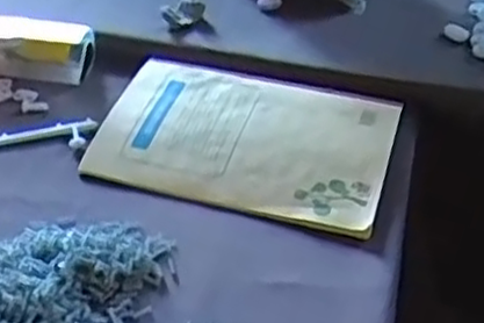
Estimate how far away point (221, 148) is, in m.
0.580
